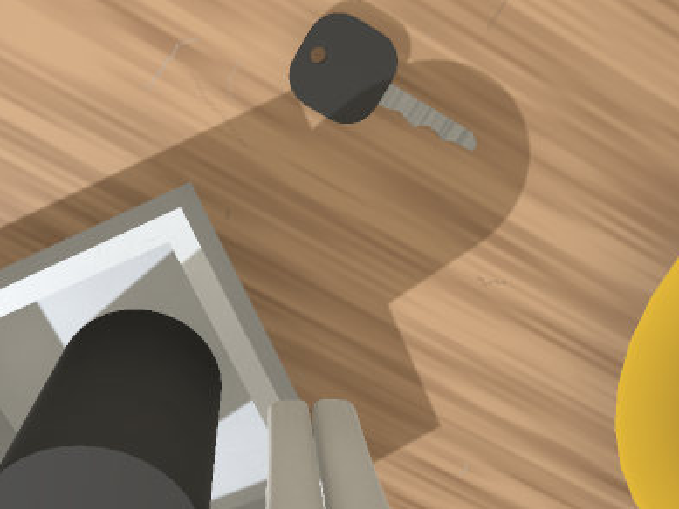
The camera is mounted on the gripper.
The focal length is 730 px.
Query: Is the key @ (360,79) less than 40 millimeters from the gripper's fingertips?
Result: no
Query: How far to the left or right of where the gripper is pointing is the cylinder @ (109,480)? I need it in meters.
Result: left: 0.038 meters
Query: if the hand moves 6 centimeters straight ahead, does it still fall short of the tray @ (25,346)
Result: yes
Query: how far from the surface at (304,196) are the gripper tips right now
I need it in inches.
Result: approximately 3.6 inches
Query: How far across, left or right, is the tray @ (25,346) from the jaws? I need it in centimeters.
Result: left: 7.4 centimeters
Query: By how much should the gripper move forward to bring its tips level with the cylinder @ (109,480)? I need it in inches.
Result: approximately 0.7 inches
